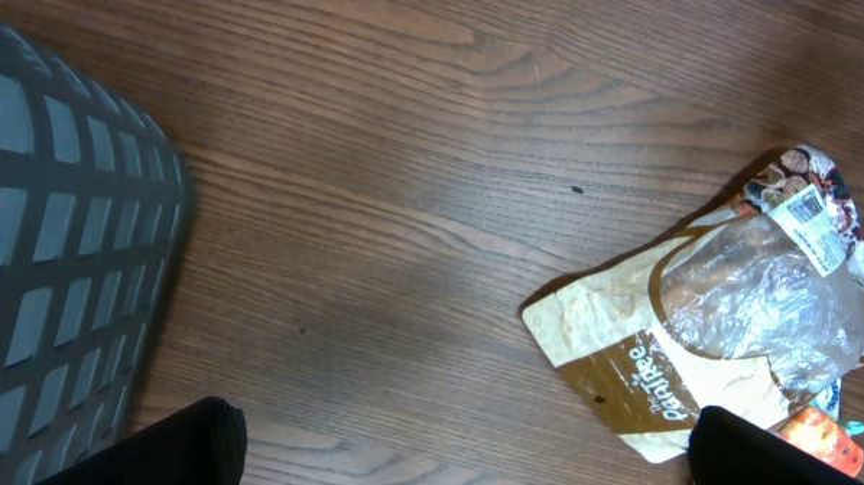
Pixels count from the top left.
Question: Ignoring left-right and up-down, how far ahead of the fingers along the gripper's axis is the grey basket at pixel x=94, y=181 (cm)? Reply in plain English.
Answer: Only counting the approach direction, the grey basket at pixel x=94, y=181 is forward of the fingertip plane by 10.5 centimeters.

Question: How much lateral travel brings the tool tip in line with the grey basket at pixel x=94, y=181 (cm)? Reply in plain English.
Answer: Seen from the wrist camera, the grey basket at pixel x=94, y=181 is offset from the fingertips by 14.3 centimeters to the left.

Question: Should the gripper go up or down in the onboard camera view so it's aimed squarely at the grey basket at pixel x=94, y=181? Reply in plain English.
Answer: Aiming the end effector at the grey basket at pixel x=94, y=181 requires, in the camera image, a move up.

